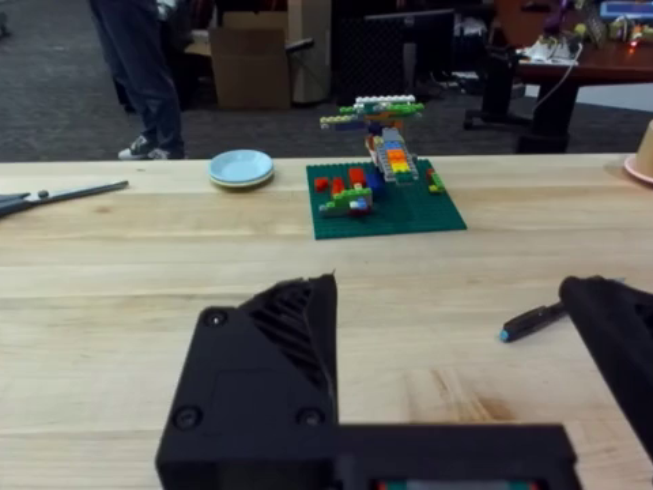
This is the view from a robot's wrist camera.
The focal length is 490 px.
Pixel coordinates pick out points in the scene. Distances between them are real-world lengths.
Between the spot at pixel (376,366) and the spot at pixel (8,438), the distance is 255 mm.
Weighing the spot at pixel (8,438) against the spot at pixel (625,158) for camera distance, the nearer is the spot at pixel (8,438).
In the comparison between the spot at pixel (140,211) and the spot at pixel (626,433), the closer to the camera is the spot at pixel (626,433).
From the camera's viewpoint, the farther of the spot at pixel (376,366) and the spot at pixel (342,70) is the spot at pixel (342,70).
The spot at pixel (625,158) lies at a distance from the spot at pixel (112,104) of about 3420 mm.
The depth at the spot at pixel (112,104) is 3401 mm.
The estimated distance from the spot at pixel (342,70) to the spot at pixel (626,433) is 3090 mm.
